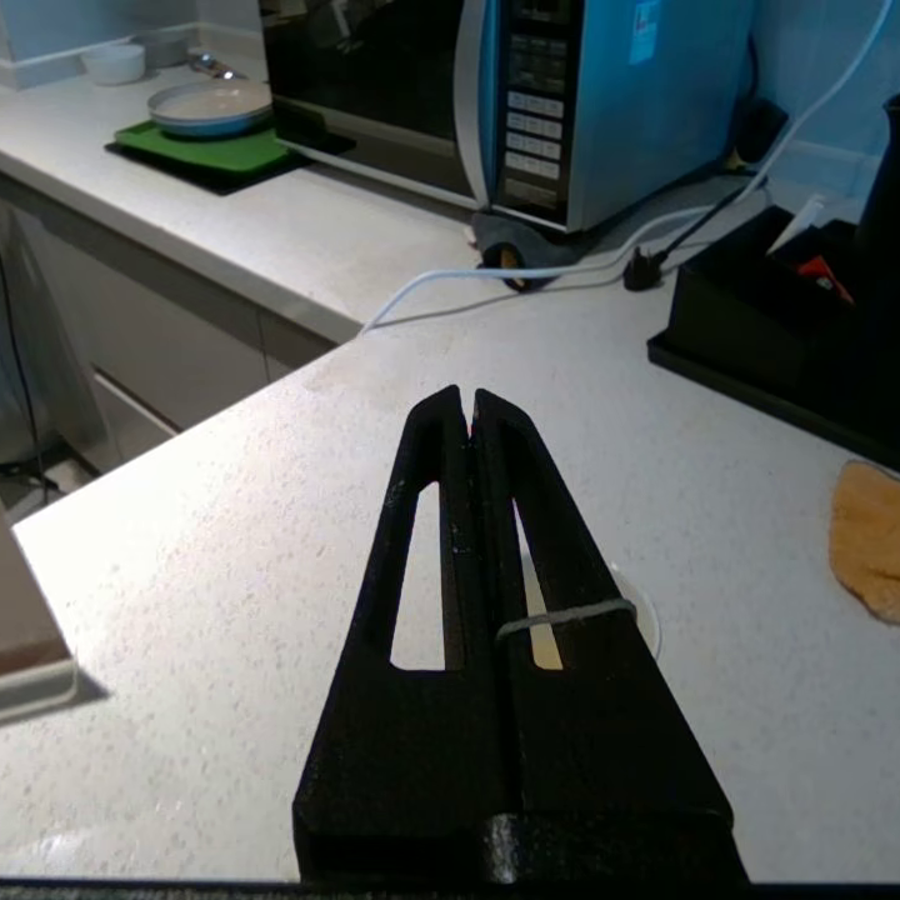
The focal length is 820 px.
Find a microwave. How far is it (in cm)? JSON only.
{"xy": [531, 108], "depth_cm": 79.2}
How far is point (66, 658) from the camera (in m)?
0.482
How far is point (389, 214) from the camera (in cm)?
98.5
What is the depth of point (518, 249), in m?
0.817
